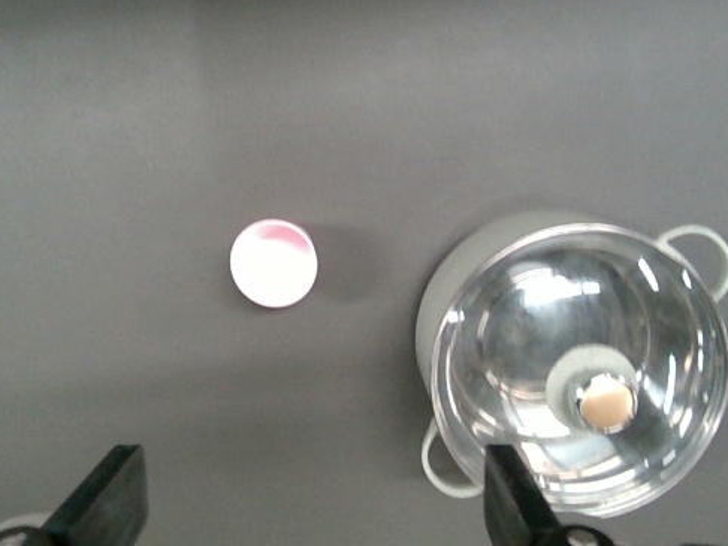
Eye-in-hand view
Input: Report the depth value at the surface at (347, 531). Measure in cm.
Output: about 64.4 centimetres
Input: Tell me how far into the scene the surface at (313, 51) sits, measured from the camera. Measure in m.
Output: about 0.558 metres
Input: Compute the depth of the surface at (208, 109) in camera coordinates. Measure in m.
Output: about 0.566 metres
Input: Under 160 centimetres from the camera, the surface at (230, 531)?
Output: yes
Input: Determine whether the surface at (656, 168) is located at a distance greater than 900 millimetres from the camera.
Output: no
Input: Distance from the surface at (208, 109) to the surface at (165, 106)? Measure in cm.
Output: about 4.4 centimetres
